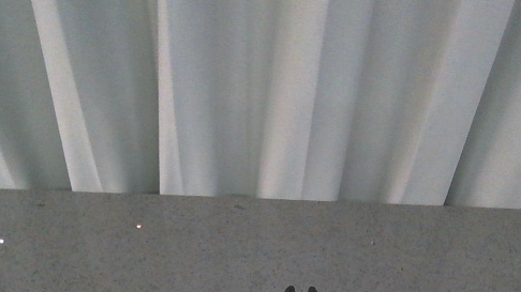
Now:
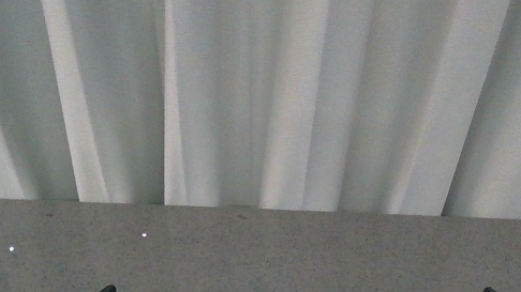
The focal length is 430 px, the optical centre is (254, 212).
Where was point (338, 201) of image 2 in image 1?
[338, 191]
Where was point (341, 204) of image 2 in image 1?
[341, 194]
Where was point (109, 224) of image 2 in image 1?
[103, 214]
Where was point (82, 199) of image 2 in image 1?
[74, 189]
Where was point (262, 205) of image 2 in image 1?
[260, 195]
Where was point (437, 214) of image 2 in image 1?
[440, 204]
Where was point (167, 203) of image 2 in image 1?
[163, 193]
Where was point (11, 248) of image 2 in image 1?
[1, 240]
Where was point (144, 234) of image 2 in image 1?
[138, 225]
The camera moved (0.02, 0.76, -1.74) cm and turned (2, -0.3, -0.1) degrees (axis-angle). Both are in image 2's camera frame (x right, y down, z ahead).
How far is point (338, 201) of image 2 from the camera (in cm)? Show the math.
In image 1: (338, 191)
Lens distortion: small
Without the rotation = (338, 191) rotated by (-2, 0.3, 0.1) degrees = (340, 206)
Parallax in y = 206 - 201 = 5 px, too small to triangulate
Estimated depth ≈ 66.6 cm
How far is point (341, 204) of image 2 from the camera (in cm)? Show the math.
In image 1: (341, 194)
Lens distortion: small
Without the rotation = (341, 194) rotated by (-2, 0.3, 0.1) degrees = (343, 209)
Parallax in y = 209 - 204 = 5 px, too small to triangulate
Estimated depth ≈ 67.6 cm
